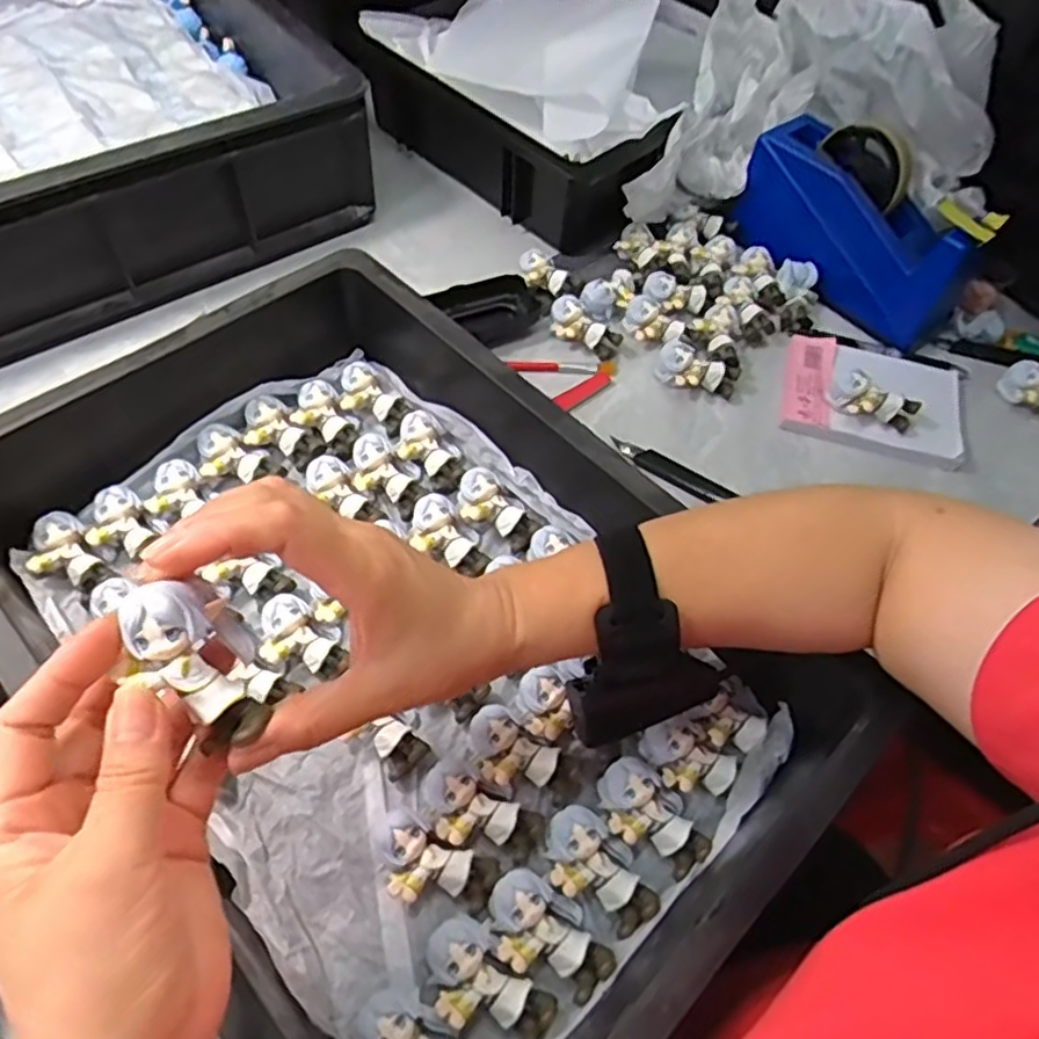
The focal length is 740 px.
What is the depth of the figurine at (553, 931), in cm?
35.7
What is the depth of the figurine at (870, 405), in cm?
57.0
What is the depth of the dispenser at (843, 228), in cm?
62.5
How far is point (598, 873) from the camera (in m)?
0.360
